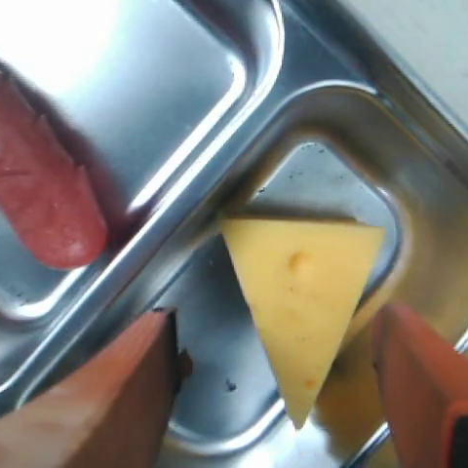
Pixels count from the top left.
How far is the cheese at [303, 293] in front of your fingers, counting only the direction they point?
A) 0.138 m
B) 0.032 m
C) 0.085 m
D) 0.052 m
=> B
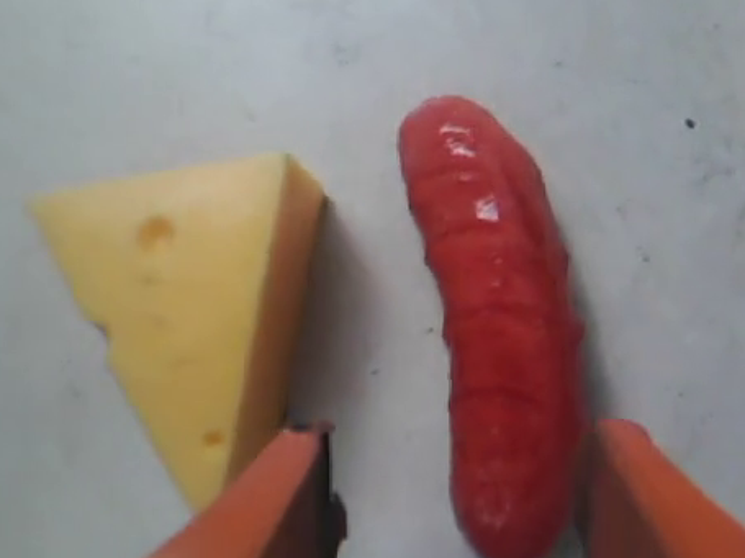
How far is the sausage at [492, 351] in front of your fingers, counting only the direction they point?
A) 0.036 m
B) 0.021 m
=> A
